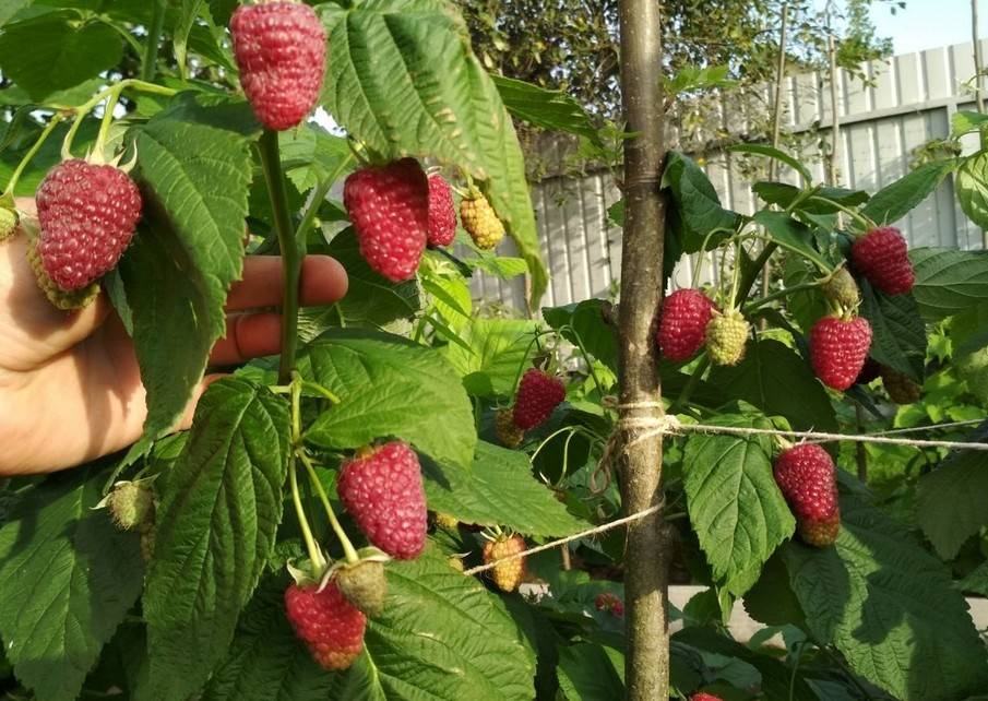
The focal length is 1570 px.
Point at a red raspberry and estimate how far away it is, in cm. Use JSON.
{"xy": [85, 221], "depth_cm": 38.6}
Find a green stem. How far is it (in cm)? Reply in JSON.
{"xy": [286, 247], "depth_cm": 42.7}
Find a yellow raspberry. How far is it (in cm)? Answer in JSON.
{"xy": [55, 289], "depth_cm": 41.7}
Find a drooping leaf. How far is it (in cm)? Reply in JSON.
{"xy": [734, 501], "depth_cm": 54.3}
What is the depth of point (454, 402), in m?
0.420
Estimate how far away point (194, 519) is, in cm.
42.6
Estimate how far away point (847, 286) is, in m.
0.555
